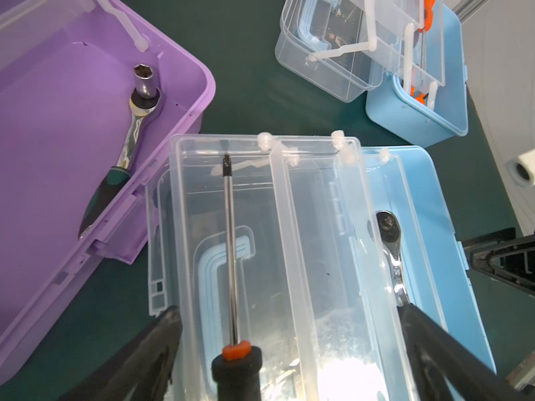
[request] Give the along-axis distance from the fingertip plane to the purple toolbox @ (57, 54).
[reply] 18.3 cm
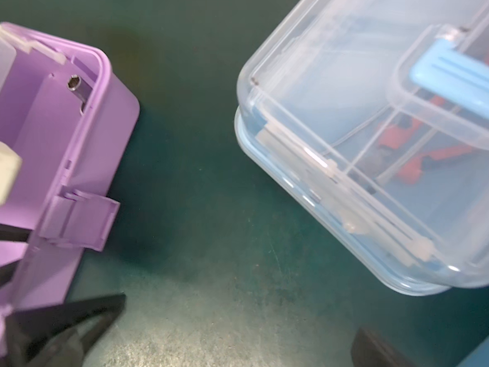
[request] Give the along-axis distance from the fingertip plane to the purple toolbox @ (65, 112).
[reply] 26.7 cm
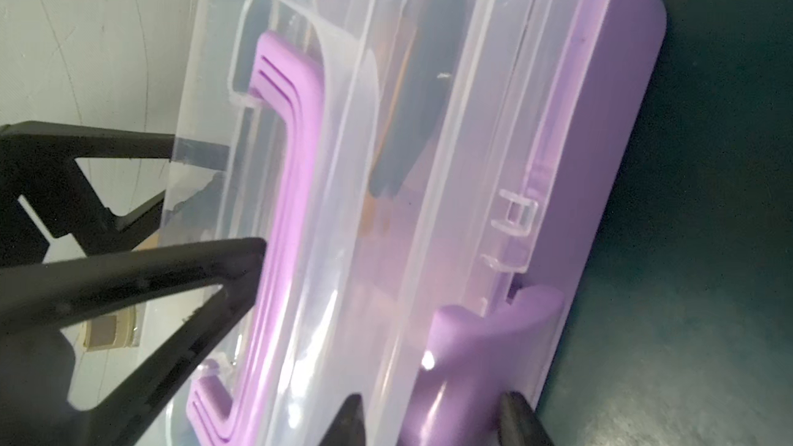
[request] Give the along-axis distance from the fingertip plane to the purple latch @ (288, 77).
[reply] 5.4 cm
